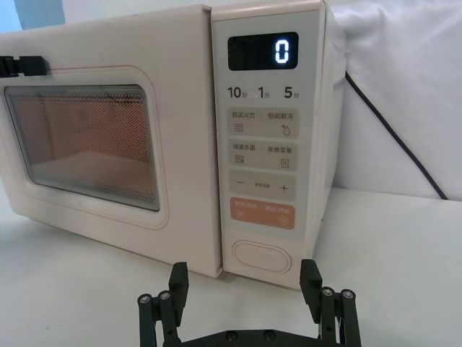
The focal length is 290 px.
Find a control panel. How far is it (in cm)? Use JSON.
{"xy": [263, 144], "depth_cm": 22.6}
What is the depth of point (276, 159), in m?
0.227
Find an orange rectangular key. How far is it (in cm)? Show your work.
Pixel: (263, 213)
Endpoints: (231, 208), (294, 218)
Apparent size = sqrt((294 - 231)^2 + (218 - 208)^2) = 64 px
Physical size: about 5.7 cm
Distance = focal length * physical size / apparent size = 290 * 5.7 / 64 = 25.8 cm
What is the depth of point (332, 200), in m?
0.464
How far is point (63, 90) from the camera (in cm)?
29.9
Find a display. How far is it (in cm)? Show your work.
Pixel: (263, 53)
Endpoints: (228, 52), (297, 50)
Apparent size = sqrt((297 - 228)^2 + (52 - 50)^2) = 69 px
Physical size: about 5.1 cm
Distance = focal length * physical size / apparent size = 290 * 5.1 / 69 = 21.4 cm
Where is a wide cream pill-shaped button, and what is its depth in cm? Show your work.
Pixel: (262, 256)
Endpoints: (233, 249), (291, 263)
Apparent size = sqrt((291 - 233)^2 + (263 - 249)^2) = 60 px
Physical size: about 5.6 cm
Distance = focal length * physical size / apparent size = 290 * 5.6 / 60 = 27.1 cm
